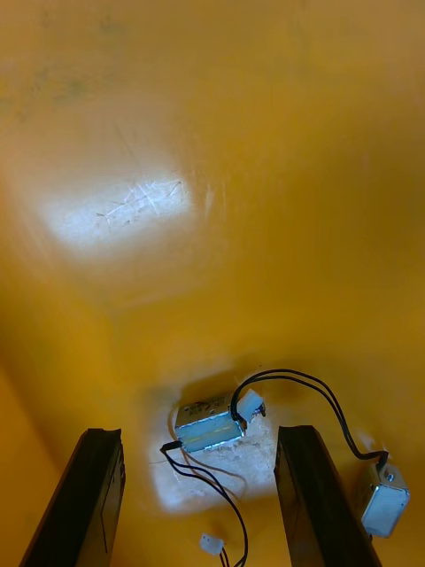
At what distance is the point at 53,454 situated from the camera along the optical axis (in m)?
0.131

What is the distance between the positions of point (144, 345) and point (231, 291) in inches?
1.36

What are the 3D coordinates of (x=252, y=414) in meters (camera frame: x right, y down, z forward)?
(0.016, 0.047, 0.116)

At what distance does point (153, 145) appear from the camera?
0.331ft

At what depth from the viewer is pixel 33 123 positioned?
0.335 feet

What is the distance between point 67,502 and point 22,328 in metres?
0.062

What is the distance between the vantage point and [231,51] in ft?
0.304

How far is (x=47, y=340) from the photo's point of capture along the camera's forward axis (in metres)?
0.120

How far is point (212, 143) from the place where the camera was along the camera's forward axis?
3.89 inches

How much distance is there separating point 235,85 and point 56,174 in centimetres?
5.9

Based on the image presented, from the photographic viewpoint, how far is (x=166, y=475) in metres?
0.128

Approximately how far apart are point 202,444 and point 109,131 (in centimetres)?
10.4

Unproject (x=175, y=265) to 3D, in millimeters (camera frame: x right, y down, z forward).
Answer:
(-9, -3, 109)

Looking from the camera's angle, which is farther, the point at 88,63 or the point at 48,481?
the point at 48,481

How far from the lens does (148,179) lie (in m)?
0.103

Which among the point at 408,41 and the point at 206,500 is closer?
the point at 408,41

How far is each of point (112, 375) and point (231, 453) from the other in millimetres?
50

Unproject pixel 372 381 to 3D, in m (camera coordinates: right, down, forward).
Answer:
(0.054, 0.034, 0.111)

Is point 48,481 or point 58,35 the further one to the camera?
point 48,481

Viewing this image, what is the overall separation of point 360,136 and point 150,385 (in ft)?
0.331

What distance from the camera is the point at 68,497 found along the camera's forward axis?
7.9 centimetres
